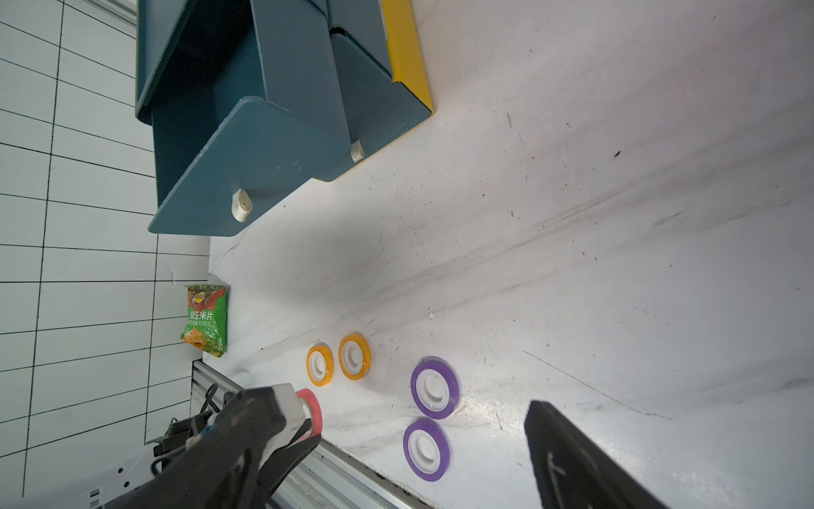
Q: Project the fingertip-to-yellow strip at (400, 23) vector onto the approach axis: how long is it? No need to be exact.
A: About 31 centimetres
